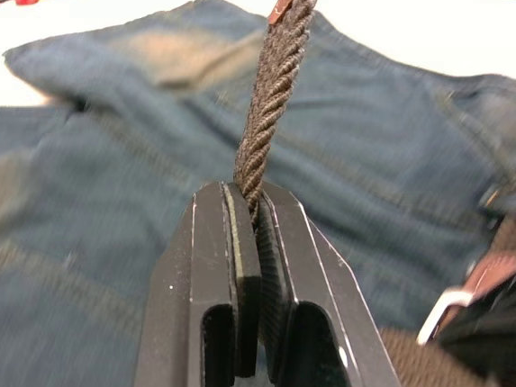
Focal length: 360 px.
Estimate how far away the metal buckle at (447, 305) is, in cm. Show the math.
Physical size ≈ 2.5 cm
Endpoints: (420, 330), (464, 290)
Apparent size = sqrt((464 - 420)^2 + (330 - 290)^2) = 59 px
Distance = focal length * physical size / apparent size = 360 * 2.5 / 59 = 15.3 cm
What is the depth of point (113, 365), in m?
0.16
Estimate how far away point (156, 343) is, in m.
0.05
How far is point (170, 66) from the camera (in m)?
0.36
